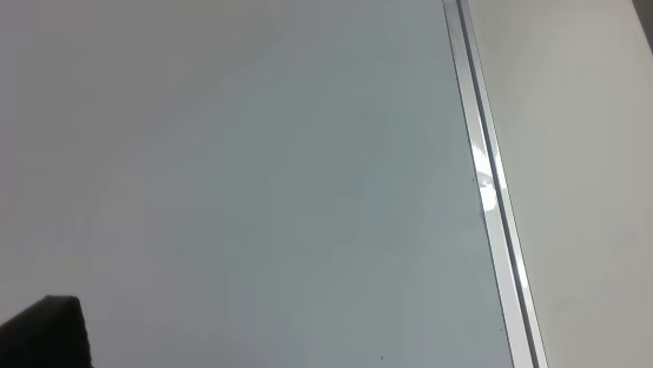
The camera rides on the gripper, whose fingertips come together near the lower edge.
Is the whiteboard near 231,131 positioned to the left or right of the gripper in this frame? Left, no doubt.
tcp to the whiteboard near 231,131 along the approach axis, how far Approximately 374 mm.
